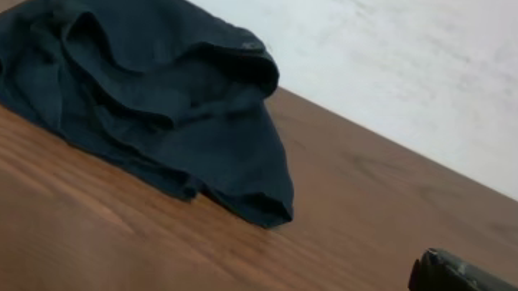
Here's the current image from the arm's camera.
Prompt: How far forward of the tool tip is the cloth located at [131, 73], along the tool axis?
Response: Looking down the gripper's axis, the fingertips are behind the cloth located at [131, 73] by 30.8 cm.

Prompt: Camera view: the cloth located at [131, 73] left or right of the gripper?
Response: To grasp the cloth located at [131, 73], the jaws have to slide left.

